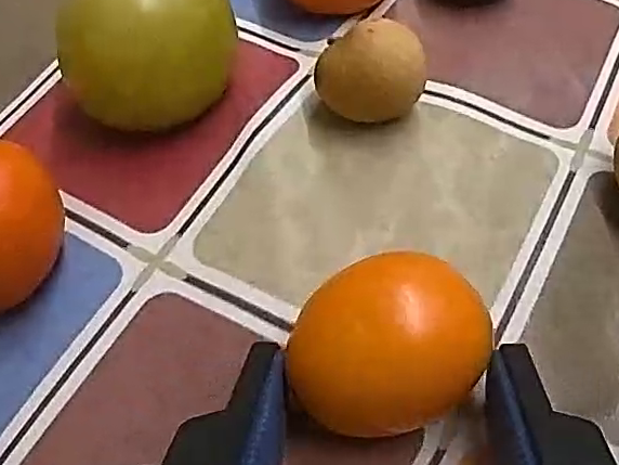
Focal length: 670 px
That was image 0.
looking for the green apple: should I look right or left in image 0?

left

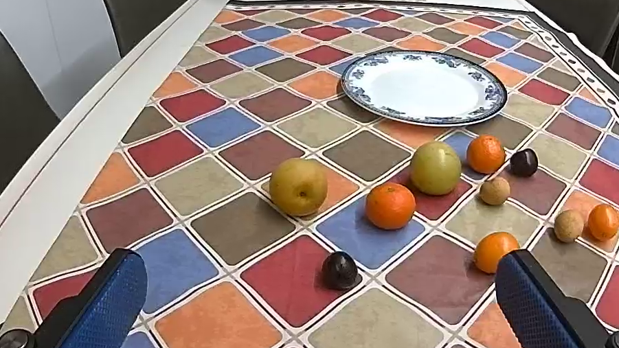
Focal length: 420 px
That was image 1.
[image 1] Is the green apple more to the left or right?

right

